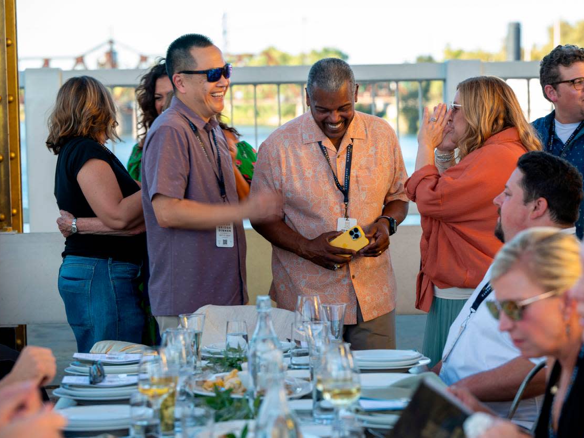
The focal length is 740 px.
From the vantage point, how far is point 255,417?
194 cm

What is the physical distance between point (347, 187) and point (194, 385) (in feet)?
5.23

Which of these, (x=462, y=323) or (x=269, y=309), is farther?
(x=462, y=323)

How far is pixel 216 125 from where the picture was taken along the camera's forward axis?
11.3 ft

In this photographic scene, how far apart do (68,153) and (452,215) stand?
5.99 ft

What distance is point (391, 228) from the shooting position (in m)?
3.59

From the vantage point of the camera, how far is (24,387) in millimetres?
1505

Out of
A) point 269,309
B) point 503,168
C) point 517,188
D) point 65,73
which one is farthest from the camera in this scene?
point 65,73

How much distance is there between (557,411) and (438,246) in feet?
5.69

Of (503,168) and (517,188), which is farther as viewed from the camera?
(503,168)

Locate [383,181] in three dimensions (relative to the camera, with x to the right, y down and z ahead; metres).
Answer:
(0.45, -0.18, 3.66)

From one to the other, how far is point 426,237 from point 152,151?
137 centimetres

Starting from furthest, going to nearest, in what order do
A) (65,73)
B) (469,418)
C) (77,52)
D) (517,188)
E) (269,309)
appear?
1. (77,52)
2. (65,73)
3. (517,188)
4. (269,309)
5. (469,418)

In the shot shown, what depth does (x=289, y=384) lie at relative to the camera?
7.45 feet

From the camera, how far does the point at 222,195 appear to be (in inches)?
132

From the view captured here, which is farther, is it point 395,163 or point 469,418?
point 395,163

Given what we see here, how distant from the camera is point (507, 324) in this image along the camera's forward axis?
5.84 feet

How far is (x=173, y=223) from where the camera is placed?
3.13 meters

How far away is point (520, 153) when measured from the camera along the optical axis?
3.38 meters

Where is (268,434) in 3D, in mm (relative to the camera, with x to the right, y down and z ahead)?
(-47, 432, 1490)

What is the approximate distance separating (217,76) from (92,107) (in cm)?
70

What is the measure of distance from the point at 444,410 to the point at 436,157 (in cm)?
262

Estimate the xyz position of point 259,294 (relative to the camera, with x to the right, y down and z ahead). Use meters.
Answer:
(-0.21, 0.50, 4.88)
